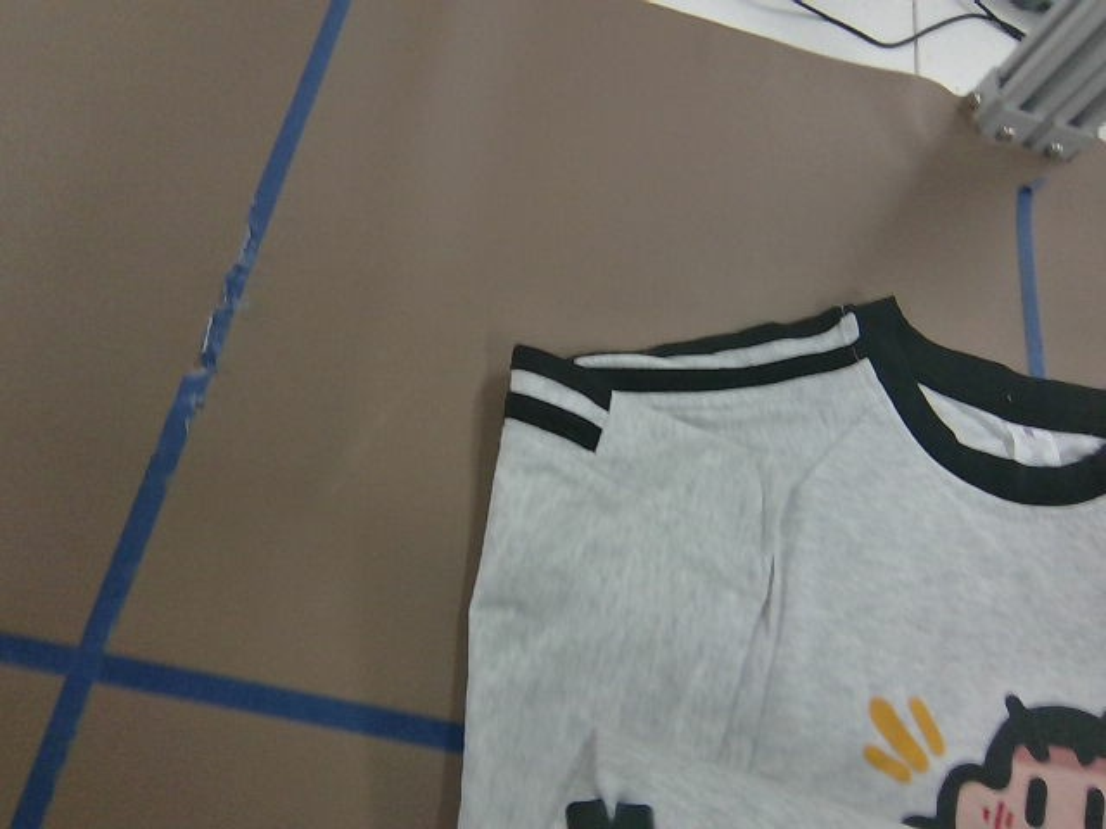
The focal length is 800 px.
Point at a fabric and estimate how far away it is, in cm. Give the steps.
Location: (788, 551)
Edges: (783, 327), (783, 784)
Apparent size = 784 - 327 = 457 px
Physical size ~ 20.8 cm
Depth = focal length * physical size / apparent size = 800 * 20.8 / 457 = 36.4 cm
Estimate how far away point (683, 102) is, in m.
0.445
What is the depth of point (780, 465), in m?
0.368
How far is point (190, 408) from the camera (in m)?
0.327
